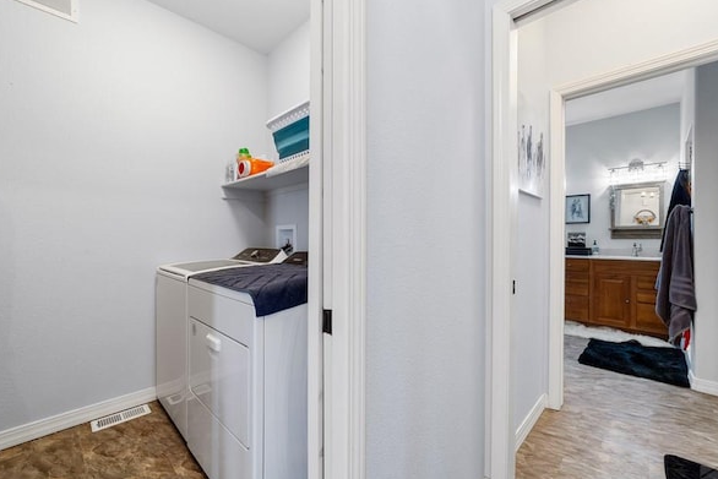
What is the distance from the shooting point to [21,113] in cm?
163

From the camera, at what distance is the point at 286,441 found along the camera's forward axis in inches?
43.9

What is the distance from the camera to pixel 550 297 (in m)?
2.04

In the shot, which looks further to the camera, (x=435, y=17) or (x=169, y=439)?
(x=169, y=439)

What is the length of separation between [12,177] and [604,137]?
591cm

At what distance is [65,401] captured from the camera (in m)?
1.76

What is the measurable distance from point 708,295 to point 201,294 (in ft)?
10.7

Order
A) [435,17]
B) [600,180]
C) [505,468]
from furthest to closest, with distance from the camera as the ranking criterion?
[600,180], [505,468], [435,17]

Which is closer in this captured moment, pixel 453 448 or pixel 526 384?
pixel 453 448

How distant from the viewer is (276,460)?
1.09m

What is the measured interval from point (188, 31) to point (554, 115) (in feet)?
8.47

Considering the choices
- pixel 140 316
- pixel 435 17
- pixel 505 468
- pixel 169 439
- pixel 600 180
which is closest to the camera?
pixel 435 17

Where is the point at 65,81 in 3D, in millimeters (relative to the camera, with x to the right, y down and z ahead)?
(-1661, -896, 1741)

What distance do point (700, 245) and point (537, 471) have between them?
2.02m

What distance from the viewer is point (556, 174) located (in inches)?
81.1

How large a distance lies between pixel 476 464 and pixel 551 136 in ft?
6.35

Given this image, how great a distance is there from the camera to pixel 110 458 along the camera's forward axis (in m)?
1.52

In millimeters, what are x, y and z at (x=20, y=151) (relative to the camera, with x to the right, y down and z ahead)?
(-1789, -467, 1628)

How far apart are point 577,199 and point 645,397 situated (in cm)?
303

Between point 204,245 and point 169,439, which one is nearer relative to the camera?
point 169,439

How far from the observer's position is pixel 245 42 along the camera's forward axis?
2.40m

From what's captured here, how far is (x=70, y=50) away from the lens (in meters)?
1.75

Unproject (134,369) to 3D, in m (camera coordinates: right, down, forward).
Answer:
(-1.43, 0.83, 1.99)
